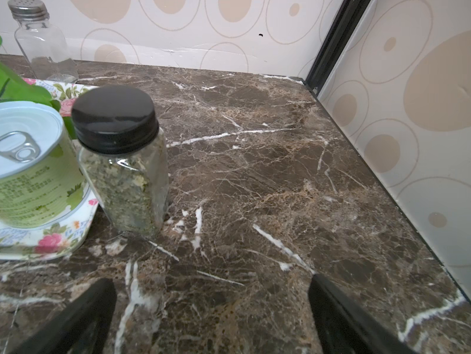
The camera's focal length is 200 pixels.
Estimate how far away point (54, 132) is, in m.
0.143
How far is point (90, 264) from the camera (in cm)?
15.3
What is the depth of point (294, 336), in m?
0.142
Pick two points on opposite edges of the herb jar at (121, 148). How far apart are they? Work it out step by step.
Physical span ≈ 10.2 cm
Edge pixels: (112, 85), (134, 232)
Span in pixels = √((134 - 112)² + (232 - 85)²) = 149 px
